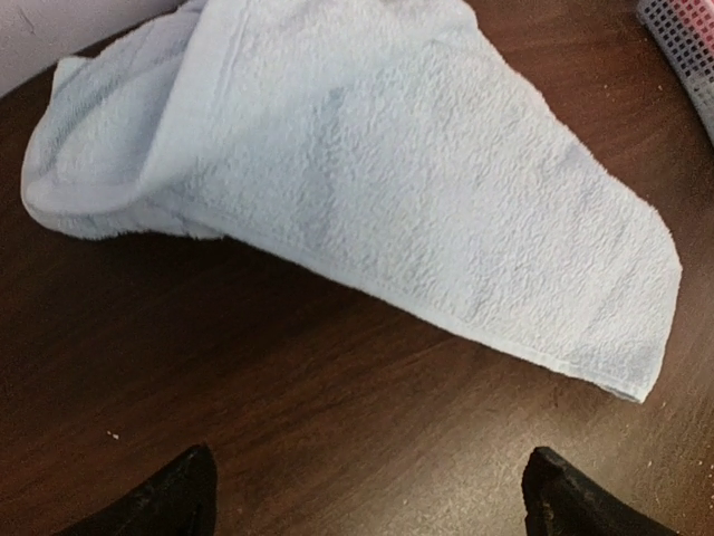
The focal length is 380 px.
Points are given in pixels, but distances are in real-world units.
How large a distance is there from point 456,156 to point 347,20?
0.07 metres

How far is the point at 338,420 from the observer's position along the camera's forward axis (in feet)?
0.50

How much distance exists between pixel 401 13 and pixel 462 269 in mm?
107

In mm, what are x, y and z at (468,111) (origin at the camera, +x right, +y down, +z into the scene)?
(42, -69, 140)

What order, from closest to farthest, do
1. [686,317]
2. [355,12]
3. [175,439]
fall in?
[355,12], [175,439], [686,317]

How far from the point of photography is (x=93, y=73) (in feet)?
0.36

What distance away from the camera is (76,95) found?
0.11m

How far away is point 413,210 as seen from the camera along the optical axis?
13.5 centimetres

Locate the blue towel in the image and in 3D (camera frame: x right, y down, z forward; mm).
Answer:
(368,190), at (1, -31, 127)

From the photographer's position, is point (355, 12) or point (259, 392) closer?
point (355, 12)

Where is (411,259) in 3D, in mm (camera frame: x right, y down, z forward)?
(17, -8, 139)

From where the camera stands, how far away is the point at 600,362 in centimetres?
17.6

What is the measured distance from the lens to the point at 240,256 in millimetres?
149

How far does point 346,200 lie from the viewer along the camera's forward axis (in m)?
0.13

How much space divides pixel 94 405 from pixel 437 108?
0.19 metres

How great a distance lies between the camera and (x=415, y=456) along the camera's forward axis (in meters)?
0.16

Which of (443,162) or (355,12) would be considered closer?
(355,12)

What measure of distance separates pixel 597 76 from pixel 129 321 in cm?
36.8
